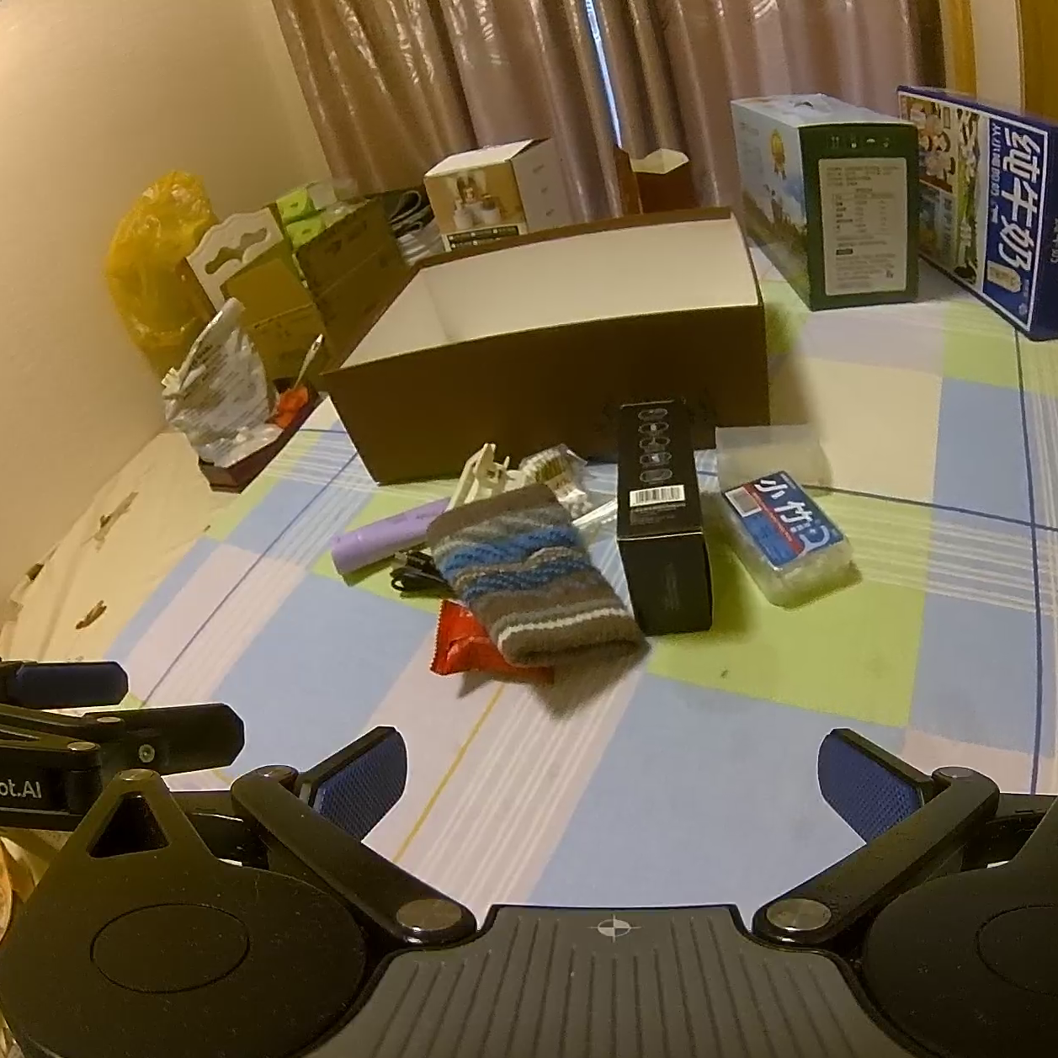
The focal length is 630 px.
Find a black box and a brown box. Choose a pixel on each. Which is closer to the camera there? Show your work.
Black box: pixel (663, 549), depth ≈ 31.8 cm
Brown box: pixel (513, 343), depth ≈ 41.6 cm
Comparison: 31.8 < 41.6
Closer: black box
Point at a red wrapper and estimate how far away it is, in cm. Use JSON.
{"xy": [467, 647], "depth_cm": 35.2}
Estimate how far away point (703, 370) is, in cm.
42.1
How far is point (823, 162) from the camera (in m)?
0.471
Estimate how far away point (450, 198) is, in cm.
68.6
